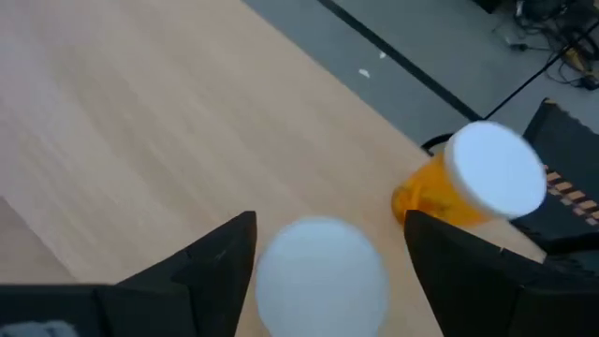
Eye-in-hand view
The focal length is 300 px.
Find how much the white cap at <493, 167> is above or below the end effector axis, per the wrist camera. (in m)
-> Up 0.011 meters.
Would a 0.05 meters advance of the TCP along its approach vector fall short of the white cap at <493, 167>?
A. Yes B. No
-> B. No
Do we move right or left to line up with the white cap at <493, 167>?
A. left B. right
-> B. right
